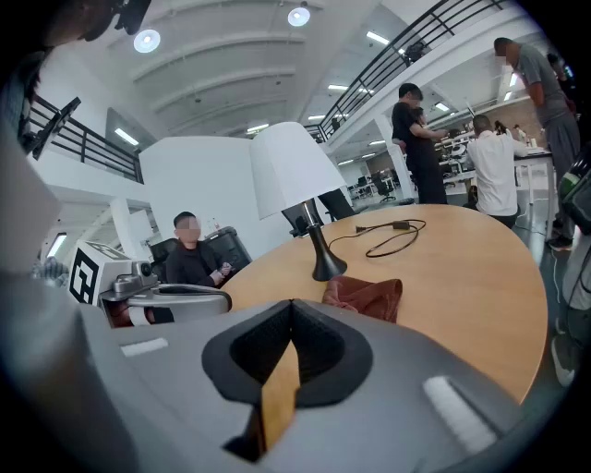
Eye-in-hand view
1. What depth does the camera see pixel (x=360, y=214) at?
Roughly 79.9 cm from the viewpoint.
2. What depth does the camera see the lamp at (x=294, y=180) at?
Roughly 22.2 cm from the viewpoint.
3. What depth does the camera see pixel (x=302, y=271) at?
Roughly 43.4 cm from the viewpoint.
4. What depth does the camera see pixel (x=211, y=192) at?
Roughly 230.0 cm from the viewpoint.
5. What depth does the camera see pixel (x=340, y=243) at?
Roughly 51.3 cm from the viewpoint.
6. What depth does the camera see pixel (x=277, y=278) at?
Roughly 45.1 cm from the viewpoint.
